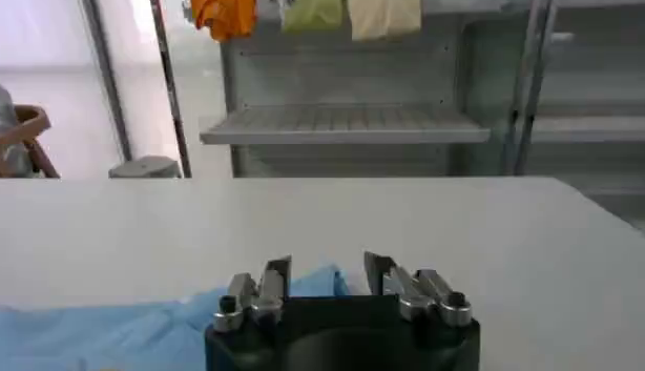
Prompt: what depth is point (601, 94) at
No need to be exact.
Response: 131 cm

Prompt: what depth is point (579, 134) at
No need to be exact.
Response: 102 cm

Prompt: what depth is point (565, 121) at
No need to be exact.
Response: 111 cm

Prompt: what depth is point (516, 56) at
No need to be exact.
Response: 91 cm

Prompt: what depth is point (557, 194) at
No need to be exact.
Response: 49 cm

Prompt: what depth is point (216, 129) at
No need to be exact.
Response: 116 cm

